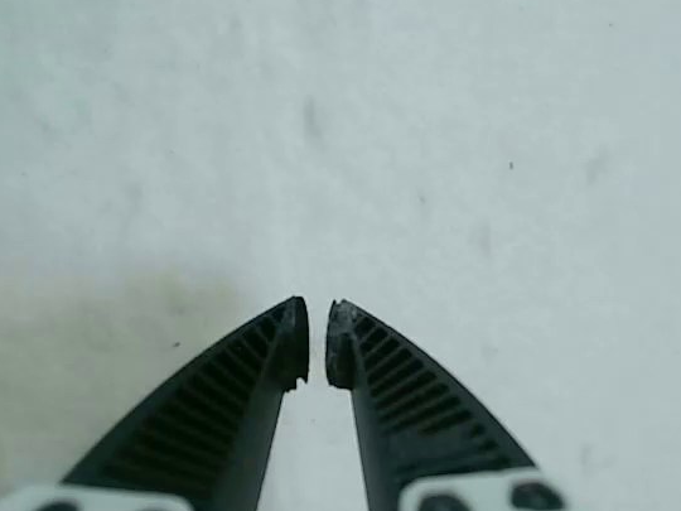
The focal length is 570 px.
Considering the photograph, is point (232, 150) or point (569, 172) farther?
point (569, 172)

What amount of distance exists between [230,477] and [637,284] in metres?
0.161

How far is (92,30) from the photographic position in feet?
0.471

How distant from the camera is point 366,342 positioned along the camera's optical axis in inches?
4.54

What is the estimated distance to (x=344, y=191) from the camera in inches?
6.39

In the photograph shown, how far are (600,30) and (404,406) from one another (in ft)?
0.560

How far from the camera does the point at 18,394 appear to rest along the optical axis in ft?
0.421

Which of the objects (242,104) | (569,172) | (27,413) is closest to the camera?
(27,413)

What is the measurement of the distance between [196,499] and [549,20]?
187 mm

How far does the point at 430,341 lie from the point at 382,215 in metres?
0.039

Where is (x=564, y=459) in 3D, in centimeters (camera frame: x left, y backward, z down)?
(-6.7, -17.6, 6.2)

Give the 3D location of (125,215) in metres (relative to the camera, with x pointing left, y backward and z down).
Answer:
(0.053, -0.141, -0.010)

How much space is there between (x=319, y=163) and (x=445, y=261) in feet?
0.156

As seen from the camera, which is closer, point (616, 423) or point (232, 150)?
point (232, 150)

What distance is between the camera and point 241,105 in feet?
0.508

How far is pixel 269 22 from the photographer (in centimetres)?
16.1

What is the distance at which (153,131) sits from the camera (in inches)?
5.74

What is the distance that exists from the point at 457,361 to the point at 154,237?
0.091 m

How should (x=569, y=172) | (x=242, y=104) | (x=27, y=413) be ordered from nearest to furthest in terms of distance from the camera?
(x=27, y=413) < (x=242, y=104) < (x=569, y=172)

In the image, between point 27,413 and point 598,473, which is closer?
point 27,413

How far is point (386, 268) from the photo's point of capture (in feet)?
0.537

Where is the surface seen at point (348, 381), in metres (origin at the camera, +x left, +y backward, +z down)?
(-0.002, -0.118, 0.026)

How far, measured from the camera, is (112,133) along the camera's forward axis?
0.467 feet
